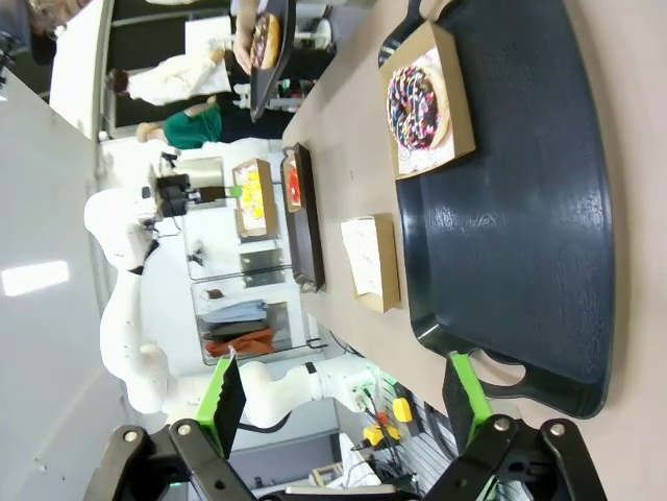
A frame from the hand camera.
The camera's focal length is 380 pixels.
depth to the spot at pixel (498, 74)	285 millimetres
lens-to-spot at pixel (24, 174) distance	2050 millimetres
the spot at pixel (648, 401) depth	188 millimetres
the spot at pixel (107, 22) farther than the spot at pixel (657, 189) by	2986 millimetres
